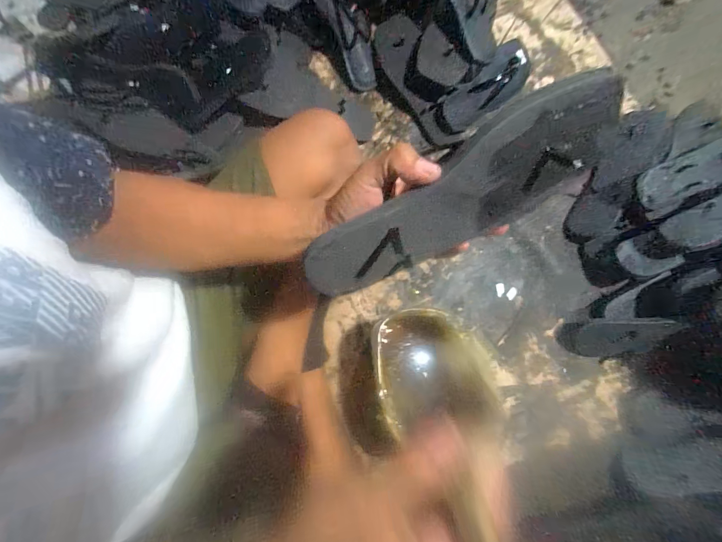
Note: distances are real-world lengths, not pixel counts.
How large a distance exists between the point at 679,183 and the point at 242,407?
2.352ft

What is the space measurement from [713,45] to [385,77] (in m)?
0.659

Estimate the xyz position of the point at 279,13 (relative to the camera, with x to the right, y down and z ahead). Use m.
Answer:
(-0.141, -0.448, 0.608)

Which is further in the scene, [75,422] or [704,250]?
[704,250]

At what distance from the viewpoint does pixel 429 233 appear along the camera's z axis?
0.283 meters

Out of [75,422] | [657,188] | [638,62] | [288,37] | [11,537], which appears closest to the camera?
[11,537]

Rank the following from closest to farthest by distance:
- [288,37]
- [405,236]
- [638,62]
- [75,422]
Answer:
[75,422] < [405,236] < [288,37] < [638,62]

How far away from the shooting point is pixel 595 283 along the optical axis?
0.588 m

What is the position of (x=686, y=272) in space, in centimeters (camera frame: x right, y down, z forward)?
(47.6, 0.2, 51.0)

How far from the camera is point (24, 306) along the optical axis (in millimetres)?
175

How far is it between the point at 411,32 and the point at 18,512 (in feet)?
2.396

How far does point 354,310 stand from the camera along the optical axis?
0.586 meters

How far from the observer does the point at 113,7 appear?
529 mm

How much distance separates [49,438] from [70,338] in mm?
52

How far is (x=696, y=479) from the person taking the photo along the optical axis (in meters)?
0.505

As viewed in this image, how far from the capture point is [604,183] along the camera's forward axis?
23.30 inches

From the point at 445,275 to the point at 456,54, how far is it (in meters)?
0.374

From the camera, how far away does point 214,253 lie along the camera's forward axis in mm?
324

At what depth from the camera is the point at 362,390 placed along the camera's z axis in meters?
0.561

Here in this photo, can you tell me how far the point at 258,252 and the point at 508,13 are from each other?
737 millimetres

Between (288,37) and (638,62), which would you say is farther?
(638,62)

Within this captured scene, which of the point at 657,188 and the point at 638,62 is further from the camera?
the point at 638,62

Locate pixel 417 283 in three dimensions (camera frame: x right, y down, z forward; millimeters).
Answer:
(97, 22, 599)
